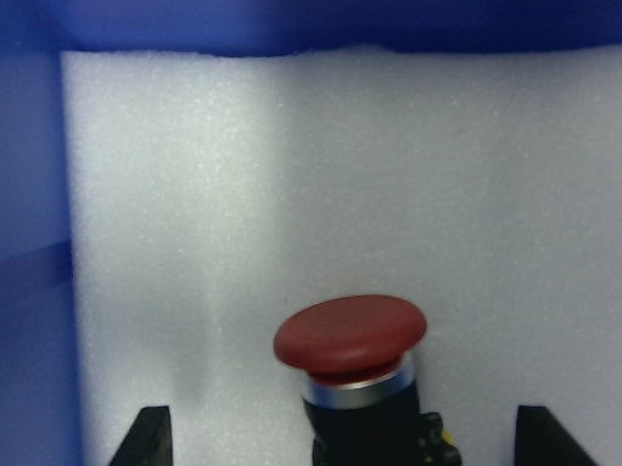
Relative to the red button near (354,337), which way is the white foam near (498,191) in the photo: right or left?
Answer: right
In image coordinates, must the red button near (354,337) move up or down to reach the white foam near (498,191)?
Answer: up
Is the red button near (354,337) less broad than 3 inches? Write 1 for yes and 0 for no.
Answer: 1
